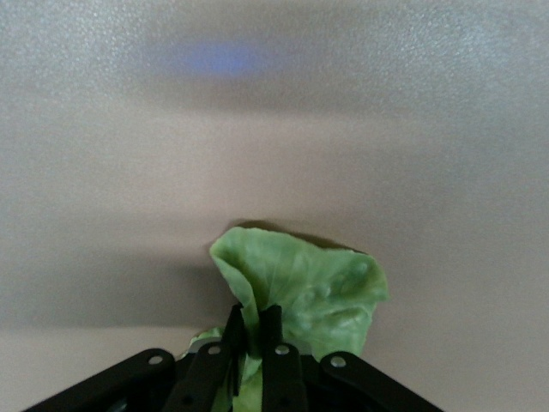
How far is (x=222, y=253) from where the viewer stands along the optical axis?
0.443 ft

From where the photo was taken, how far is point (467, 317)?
0.573 feet

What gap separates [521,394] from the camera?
0.687ft

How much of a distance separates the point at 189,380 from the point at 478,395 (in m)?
0.198

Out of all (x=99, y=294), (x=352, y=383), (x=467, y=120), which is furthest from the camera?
(x=99, y=294)

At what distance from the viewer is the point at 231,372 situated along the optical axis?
0.410 feet

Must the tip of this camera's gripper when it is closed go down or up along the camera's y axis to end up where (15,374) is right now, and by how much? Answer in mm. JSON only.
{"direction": "down", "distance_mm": 20}

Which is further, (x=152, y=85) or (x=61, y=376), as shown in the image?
(x=61, y=376)

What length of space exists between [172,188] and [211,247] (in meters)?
0.028

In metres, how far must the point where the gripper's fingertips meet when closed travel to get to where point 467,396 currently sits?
0.146

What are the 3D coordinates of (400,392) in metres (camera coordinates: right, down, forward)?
(0.036, 0.053, 0.096)

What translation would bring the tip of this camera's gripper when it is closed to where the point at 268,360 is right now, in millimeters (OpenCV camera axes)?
(8, -11, -53)

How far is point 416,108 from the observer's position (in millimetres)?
124

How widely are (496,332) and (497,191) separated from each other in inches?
3.51

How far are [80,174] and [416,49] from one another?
0.129 meters

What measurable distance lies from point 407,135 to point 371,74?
0.091ft

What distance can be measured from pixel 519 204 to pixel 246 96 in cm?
12.8

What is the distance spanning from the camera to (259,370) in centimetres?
14.2

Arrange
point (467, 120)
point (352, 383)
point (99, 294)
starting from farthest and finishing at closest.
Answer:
point (99, 294)
point (467, 120)
point (352, 383)

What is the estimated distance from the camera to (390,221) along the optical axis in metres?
0.144

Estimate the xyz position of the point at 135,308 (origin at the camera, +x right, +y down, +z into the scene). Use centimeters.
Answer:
(-6.5, 4.6, 15.3)

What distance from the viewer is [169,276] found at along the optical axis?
0.147 m

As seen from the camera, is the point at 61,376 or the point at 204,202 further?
the point at 61,376

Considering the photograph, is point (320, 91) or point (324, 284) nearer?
point (320, 91)

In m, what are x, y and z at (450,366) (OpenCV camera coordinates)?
(0.101, 0.091, 0.191)

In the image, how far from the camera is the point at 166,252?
14.1 centimetres

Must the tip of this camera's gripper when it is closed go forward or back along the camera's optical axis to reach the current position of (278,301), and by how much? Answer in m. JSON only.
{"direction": "back", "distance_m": 0.024}
